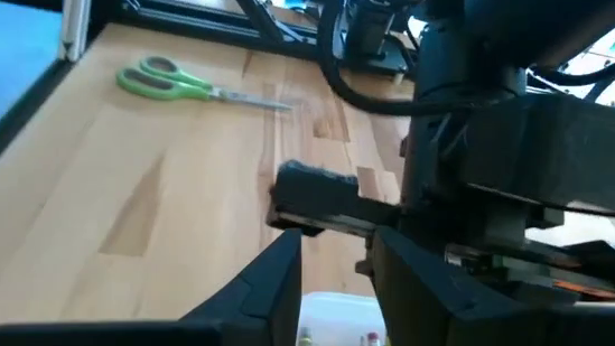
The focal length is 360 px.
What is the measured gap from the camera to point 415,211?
6.12 inches

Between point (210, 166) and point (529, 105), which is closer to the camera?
point (529, 105)

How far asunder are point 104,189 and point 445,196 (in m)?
0.259

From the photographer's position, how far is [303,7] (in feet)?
2.160

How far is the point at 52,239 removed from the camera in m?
0.246

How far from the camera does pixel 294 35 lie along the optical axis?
527 millimetres

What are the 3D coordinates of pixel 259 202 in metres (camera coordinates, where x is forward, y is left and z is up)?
(0.318, 0.042, -0.026)

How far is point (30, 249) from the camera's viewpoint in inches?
9.36

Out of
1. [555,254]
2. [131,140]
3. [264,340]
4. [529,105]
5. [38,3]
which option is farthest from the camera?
[38,3]

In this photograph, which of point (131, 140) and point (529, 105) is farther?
point (131, 140)

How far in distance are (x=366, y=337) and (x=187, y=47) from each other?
41.6 centimetres

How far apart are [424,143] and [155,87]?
1.050 feet

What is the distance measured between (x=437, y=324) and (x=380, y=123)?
1.347ft

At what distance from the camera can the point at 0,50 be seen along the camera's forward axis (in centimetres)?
38.0

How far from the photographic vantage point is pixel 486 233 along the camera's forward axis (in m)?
0.147

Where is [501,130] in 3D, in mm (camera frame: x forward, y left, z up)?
(125, -66, 15)

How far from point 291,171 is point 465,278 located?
0.084 meters

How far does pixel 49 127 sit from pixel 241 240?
0.678 ft

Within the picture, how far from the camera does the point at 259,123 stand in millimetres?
398

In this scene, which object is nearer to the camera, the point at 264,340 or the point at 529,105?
the point at 264,340

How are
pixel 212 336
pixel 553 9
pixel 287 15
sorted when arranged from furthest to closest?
pixel 287 15 → pixel 553 9 → pixel 212 336

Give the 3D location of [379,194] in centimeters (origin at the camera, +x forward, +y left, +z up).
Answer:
(36.3, -7.1, -2.1)

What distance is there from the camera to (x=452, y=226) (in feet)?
0.508
